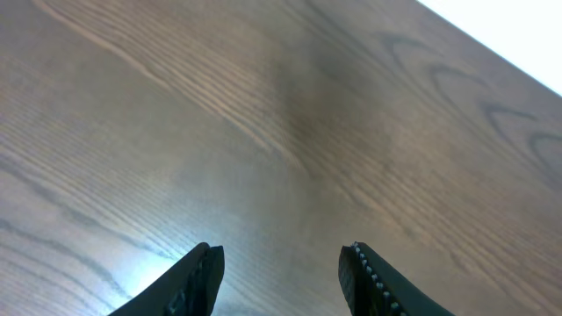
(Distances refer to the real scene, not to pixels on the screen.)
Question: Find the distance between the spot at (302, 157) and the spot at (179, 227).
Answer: 18.8cm

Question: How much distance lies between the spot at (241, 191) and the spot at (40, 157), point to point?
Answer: 25.3cm

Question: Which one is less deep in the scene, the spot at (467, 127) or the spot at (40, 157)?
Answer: The spot at (40, 157)

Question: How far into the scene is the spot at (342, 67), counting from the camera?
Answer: 43.5cm

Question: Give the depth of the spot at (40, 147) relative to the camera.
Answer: 35.5cm

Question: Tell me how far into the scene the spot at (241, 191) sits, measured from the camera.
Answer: 38.4cm

